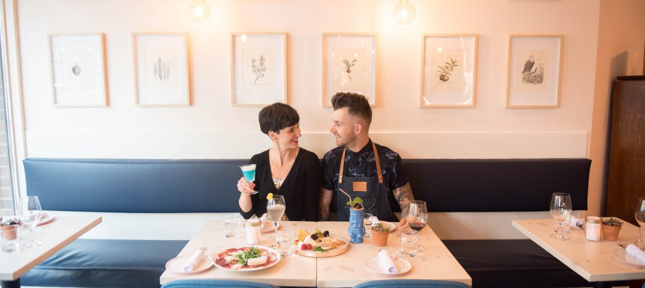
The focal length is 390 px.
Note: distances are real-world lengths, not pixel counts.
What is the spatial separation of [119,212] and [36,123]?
1078 millimetres

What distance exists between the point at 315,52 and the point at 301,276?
6.70 feet

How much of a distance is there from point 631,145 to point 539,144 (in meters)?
0.76

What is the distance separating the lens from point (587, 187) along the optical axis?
10.9ft

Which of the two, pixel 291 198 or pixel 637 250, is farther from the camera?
pixel 291 198

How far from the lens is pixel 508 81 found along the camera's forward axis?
3.35 metres

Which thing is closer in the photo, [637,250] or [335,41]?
[637,250]

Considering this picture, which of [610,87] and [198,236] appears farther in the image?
[610,87]

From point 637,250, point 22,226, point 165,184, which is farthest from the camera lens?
point 165,184

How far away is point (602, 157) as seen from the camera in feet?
11.8

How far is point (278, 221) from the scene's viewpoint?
2504 millimetres

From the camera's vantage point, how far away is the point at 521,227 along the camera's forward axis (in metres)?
2.55

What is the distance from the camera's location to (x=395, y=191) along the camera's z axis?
3.03 m

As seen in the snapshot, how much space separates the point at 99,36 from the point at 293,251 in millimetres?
2588

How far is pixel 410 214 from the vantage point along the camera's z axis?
7.21 feet

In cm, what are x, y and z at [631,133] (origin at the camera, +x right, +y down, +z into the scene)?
(263, -9, 335)

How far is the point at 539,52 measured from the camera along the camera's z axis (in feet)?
11.0

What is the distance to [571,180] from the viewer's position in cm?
330

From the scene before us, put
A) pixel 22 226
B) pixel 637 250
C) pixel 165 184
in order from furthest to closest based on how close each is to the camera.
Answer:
pixel 165 184 → pixel 22 226 → pixel 637 250

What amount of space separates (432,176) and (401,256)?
135 cm

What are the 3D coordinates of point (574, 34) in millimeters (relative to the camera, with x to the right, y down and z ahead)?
(2140, -929, 3346)

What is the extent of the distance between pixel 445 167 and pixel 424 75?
2.62 feet

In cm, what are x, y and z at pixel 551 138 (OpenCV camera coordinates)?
(197, -5, 340)
